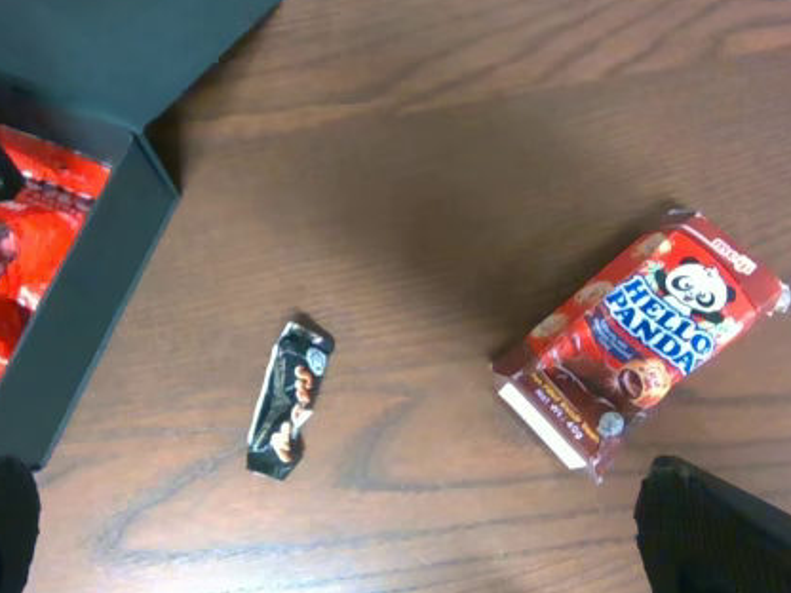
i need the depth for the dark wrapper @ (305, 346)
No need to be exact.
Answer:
34 centimeters
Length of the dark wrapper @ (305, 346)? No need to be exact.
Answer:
8 centimeters
